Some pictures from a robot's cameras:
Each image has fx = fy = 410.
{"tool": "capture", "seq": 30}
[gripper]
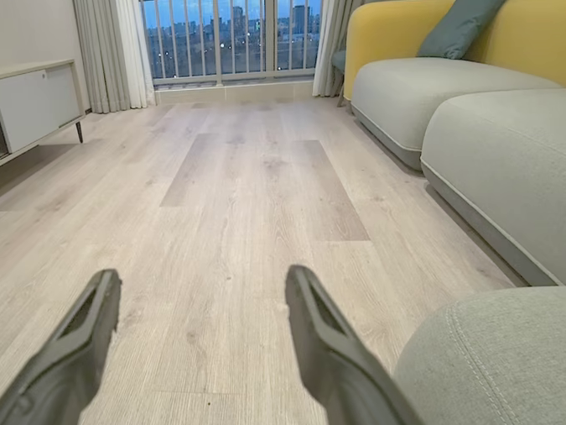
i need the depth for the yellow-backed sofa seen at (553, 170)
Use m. Approximately 1.01 m.
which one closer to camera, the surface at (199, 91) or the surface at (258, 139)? The nearer one is the surface at (258, 139).
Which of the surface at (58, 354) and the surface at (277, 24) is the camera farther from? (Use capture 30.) Probably the surface at (277, 24).
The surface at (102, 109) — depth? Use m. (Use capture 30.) I'd estimate 3.56 m.
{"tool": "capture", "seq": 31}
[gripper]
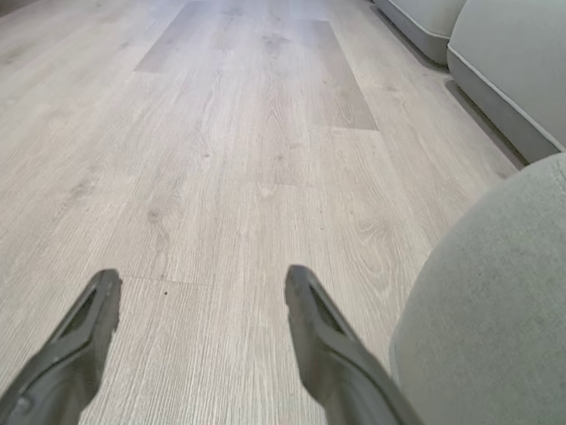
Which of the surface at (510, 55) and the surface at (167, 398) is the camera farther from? The more distant is the surface at (510, 55).
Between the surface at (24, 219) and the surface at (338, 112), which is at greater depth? The surface at (338, 112), it's more distant.
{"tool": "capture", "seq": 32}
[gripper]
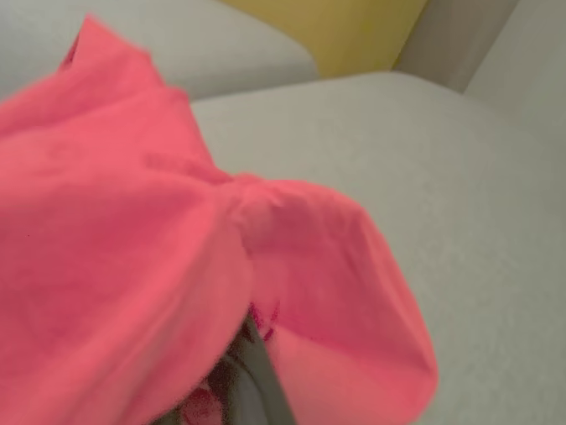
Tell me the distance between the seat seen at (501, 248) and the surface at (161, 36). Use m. Estimated: 0.55 m.
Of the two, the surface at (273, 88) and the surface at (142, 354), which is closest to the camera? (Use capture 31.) Going with the surface at (142, 354).
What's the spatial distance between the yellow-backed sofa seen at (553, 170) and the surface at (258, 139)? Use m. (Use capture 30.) It comes to 1.73 m.
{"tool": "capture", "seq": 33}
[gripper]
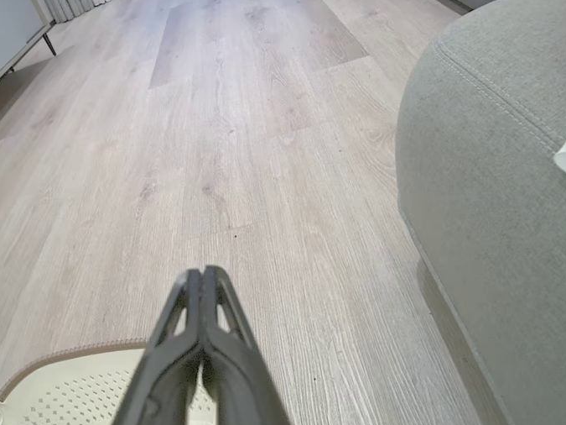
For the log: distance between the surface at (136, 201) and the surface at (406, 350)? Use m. Somewhere around 0.71 m.
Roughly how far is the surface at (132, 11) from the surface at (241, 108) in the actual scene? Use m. I'd say 2.12 m.
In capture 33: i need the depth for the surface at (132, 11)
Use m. It's 2.81 m away.
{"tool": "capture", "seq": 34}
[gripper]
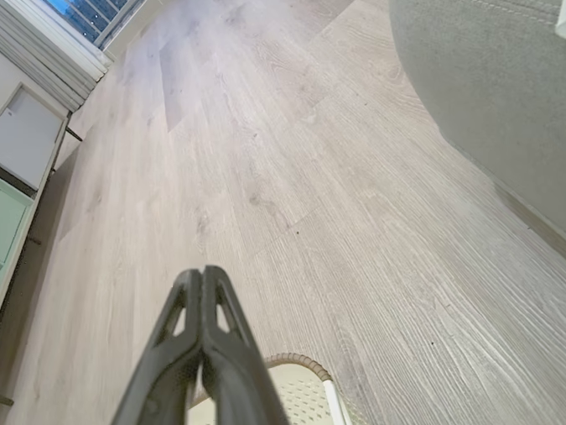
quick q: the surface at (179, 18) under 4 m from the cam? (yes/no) yes
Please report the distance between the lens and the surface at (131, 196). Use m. I'd estimate 1.51 m.
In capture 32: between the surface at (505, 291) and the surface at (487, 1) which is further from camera The surface at (487, 1).
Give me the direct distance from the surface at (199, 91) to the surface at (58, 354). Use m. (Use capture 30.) The distance is about 3.97 m.
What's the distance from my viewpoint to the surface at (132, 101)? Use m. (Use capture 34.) I'd estimate 2.33 m.
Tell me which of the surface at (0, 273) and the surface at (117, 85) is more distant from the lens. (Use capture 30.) I think the surface at (117, 85).
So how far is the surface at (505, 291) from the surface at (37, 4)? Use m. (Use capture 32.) The distance is about 0.76 m.
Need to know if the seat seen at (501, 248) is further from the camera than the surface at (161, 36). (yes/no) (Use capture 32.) no
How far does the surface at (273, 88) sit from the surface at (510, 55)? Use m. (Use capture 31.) Roughly 0.62 m.
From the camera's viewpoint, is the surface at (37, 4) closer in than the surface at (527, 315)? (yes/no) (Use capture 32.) no
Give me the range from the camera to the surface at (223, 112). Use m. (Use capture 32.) About 0.47 m.
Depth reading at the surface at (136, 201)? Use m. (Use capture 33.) It's about 1.02 m away.
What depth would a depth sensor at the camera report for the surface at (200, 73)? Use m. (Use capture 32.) Roughly 0.62 m.
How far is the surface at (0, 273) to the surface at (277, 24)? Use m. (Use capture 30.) Somewhere around 3.50 m.
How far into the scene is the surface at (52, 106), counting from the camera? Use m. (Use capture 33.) Roughly 1.73 m.
